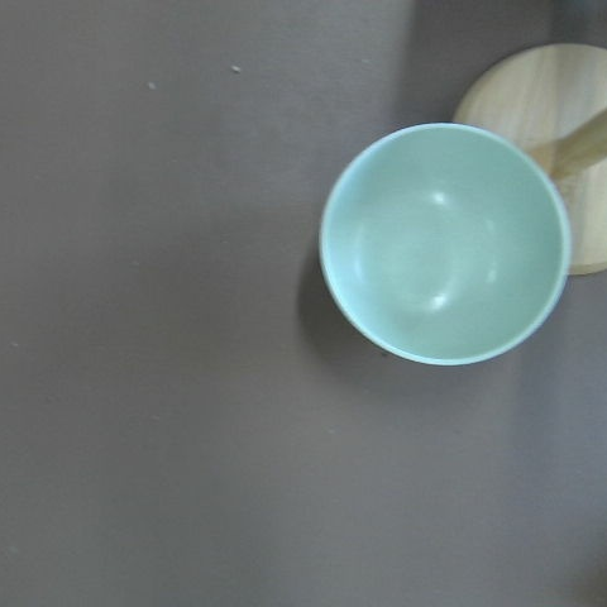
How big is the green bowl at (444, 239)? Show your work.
Actual size ≈ 13.3 cm
Edges: (357, 157), (532, 332)
Apparent size = √((532 - 357)² + (332 - 157)²) = 247 px
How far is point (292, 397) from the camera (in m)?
0.367
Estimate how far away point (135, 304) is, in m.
0.374
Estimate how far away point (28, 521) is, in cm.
36.1
